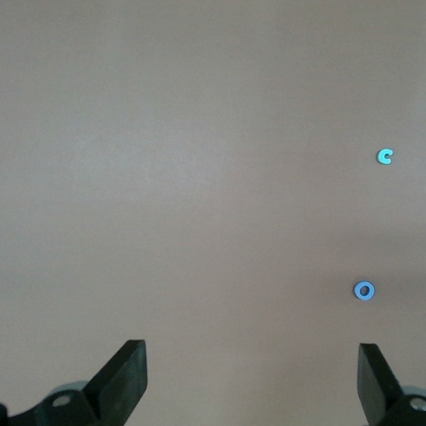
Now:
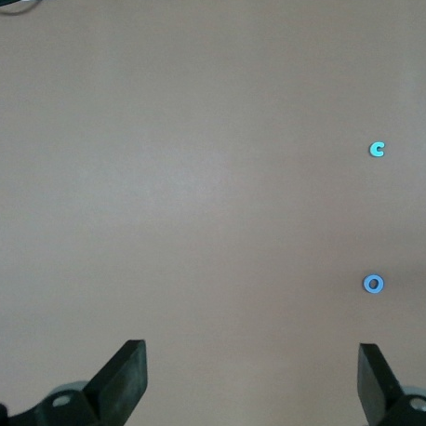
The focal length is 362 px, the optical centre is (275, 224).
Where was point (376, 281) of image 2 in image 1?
[367, 288]
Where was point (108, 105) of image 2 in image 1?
[113, 75]
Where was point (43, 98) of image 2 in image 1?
[44, 57]
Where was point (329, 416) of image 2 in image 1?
[304, 416]
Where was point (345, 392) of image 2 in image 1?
[323, 394]
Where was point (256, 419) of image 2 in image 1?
[230, 413]
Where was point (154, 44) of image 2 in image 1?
[170, 17]
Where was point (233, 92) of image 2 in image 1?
[247, 79]
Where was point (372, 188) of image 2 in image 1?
[375, 195]
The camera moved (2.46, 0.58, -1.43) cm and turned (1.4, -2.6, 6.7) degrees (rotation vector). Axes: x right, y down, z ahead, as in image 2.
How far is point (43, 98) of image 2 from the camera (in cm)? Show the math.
Match in image 1: (44, 57)
Lens distortion: small
Without the rotation = (44, 57) rotated by (-1.4, 2.6, -6.7) degrees = (52, 98)
Disparity in x = 52 - 43 = 9 px, too small to triangulate
Depth by eye ≈ 63.1 cm
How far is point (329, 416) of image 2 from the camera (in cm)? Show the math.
Match in image 1: (304, 416)
Lens distortion: small
Without the rotation = (304, 416) rotated by (-1.4, 2.6, -6.7) degrees = (344, 423)
Disparity in x = 344 - 329 = 15 px
Pixels from centre = 344 - 275 = 69 px
Depth = (focal length × move right - pixels from centre × move ahead) / disparity = (362 × 2.46 - 69 × (-1.43)) / 15 = (890.52 - (-98.67)) / 15 = 989.19 / 15 = 65.9 cm
